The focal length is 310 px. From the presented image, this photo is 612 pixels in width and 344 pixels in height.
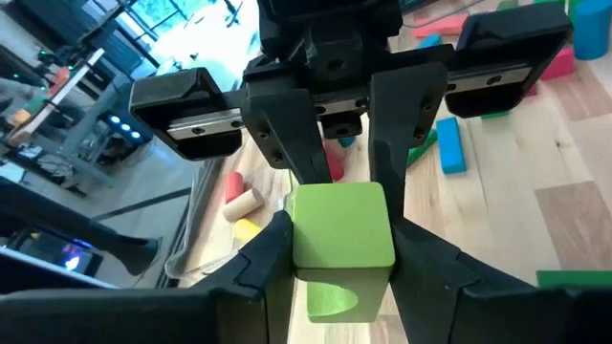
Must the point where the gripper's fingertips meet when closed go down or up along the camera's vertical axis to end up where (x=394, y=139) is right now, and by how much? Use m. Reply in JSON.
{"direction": "up", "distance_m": 0.033}

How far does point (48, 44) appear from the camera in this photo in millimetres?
3359

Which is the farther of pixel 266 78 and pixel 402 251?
pixel 266 78

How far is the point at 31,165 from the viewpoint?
3.115 meters

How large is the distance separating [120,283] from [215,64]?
2656 mm

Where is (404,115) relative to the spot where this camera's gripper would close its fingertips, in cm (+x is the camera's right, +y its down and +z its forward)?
(2.8, -4.3, 1.2)

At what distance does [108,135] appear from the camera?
328.8 cm

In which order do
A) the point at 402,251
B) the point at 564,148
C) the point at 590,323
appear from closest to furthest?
the point at 590,323, the point at 402,251, the point at 564,148

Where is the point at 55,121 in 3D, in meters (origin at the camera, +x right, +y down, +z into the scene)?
(-2.499, -0.527, 3.022)

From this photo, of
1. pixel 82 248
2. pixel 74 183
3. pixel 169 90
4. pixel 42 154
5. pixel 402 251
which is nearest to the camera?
pixel 402 251

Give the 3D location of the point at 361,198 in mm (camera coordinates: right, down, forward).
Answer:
(17, 8, 101)

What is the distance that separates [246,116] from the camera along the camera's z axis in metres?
0.127

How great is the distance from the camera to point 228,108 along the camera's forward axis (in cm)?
15.1

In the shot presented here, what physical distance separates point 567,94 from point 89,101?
13.382 ft

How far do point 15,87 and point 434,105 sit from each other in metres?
4.003

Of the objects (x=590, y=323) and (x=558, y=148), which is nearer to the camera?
(x=590, y=323)

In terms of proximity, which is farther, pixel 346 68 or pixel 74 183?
pixel 74 183

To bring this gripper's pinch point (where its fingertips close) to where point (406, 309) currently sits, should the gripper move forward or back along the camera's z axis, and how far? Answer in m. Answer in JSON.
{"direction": "back", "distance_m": 0.027}

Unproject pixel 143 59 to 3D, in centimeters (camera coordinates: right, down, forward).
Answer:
(-225.3, -157.5, 418.8)

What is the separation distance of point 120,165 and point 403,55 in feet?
12.822

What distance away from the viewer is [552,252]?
265 millimetres

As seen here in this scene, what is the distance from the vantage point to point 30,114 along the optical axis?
9.263ft

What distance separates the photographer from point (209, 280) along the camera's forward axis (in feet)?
0.199

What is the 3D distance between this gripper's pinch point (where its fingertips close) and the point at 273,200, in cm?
38.8

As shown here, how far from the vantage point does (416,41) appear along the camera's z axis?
53.7cm

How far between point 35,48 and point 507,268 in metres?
4.525

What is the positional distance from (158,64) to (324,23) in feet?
16.431
